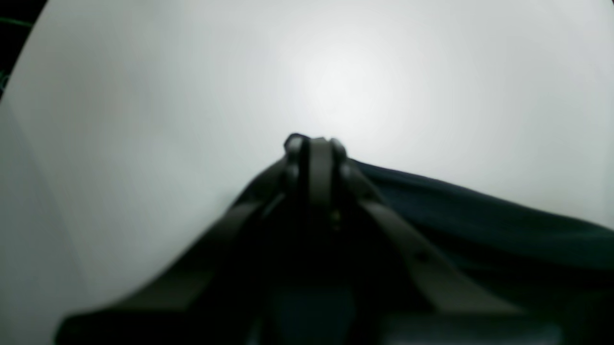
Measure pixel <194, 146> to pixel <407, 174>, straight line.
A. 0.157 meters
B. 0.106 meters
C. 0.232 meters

A

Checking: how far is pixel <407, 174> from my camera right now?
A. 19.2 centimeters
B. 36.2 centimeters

A

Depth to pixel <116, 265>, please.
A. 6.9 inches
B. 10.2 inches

A

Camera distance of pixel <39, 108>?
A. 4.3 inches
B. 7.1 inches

B

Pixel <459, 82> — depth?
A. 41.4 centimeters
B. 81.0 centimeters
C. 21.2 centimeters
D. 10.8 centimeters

C

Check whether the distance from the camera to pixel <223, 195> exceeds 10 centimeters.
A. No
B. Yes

B

